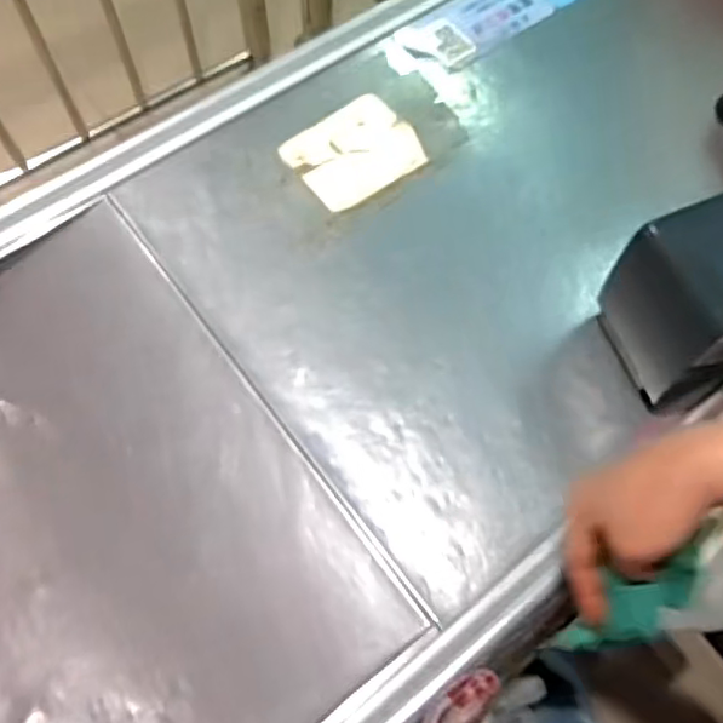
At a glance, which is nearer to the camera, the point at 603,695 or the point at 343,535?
the point at 343,535

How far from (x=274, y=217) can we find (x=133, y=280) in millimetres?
134

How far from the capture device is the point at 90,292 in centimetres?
65.5

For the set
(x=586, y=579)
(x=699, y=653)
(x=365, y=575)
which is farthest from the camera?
(x=699, y=653)

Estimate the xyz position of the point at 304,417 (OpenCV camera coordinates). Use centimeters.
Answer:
(-4.5, 4.2, 59.5)

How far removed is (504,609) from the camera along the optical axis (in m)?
0.535

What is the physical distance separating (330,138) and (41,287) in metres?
0.295

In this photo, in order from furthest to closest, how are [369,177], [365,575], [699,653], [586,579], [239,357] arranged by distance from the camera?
[699,653]
[369,177]
[239,357]
[365,575]
[586,579]

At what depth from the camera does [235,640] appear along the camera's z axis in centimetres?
56.6

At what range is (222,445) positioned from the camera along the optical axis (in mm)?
598

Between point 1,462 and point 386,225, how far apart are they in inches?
14.96

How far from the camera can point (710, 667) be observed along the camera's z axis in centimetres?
127.1

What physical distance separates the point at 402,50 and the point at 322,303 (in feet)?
0.973

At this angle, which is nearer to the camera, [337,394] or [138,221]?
[337,394]

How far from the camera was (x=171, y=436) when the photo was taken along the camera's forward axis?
1.995 ft

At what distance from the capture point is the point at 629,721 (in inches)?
50.04

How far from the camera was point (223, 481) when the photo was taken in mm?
591

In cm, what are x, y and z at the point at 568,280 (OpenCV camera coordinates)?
(17.8, -7.1, 64.7)

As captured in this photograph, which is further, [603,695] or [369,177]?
[603,695]

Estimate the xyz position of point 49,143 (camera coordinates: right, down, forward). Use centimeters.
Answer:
(-66.5, -46.5, 156.5)

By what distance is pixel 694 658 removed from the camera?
1.278m

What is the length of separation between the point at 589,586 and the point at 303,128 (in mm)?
472

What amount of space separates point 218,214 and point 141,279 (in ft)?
0.292
